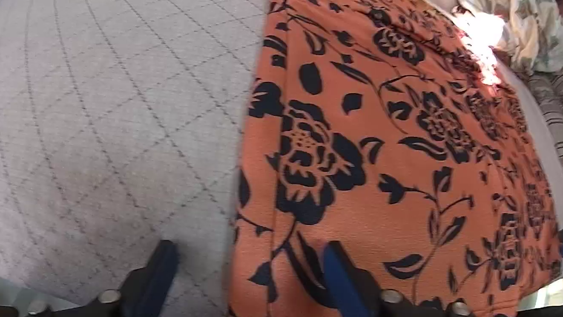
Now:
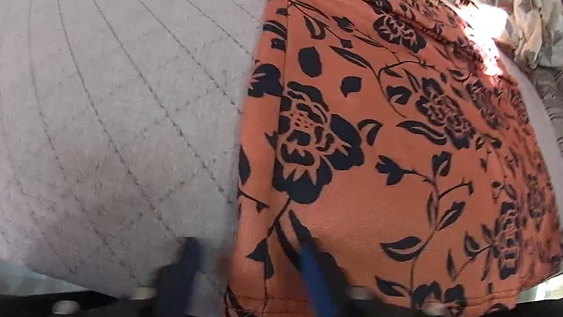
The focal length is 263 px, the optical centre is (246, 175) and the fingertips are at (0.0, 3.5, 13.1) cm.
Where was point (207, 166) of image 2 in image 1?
[208, 188]
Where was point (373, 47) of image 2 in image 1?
[373, 61]
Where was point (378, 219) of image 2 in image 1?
[381, 238]
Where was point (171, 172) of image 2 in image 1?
[171, 194]
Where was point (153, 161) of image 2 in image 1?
[152, 182]
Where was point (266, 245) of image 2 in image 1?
[269, 269]
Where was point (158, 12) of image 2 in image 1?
[157, 27]
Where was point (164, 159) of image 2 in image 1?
[164, 180]
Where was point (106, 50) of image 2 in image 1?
[104, 66]
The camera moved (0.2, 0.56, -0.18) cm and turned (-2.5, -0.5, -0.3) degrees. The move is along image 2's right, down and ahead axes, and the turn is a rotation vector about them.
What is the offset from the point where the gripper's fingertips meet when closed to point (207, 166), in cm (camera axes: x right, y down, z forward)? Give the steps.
In image 1: (208, 188)
Lens distortion: small
With the camera's turn undone = (208, 188) rotated by (2.5, 0.5, 0.3) degrees = (210, 176)
Disparity in y = 176 - 166 = 10 px
Pixels from centre = 176 - 175 = 1 px
Depth = (focal length * move down - pixels from centre * move ahead) / disparity = (263 * 0.56 - 1 * (-0.18)) / 10 = (147.28 - (-0.18)) / 10 = 147.46 / 10 = 14.7 cm
Right of the camera = (x - centre x) * depth / focal length = (207 - 246) * 14.7 / 263 = -2.2 cm
Down from the camera = (y - centre y) * depth / focal length = (166 - 175) * 14.7 / 263 = -0.5 cm
From the fingertips = (right, down, depth) - fingertips = (-2.2, -0.5, 14.7) - (0.0, 3.5, 13.1) = (-2.2, -4.0, 1.6) cm
If I closed now, would that point be between the fingertips? no
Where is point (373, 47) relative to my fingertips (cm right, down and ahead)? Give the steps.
In image 1: (373, 61)
Lens distortion: too large to triangulate
Depth by eye: about 19.6 cm
Right of the camera: about 11.4 cm
Down from the camera: about -11.6 cm
From the fingertips = (right, down, depth) - fingertips = (11.4, -11.6, 19.6) - (0.0, 3.5, 13.1) = (11.4, -15.1, 6.5) cm
If I closed now, would that point be between the fingertips? no
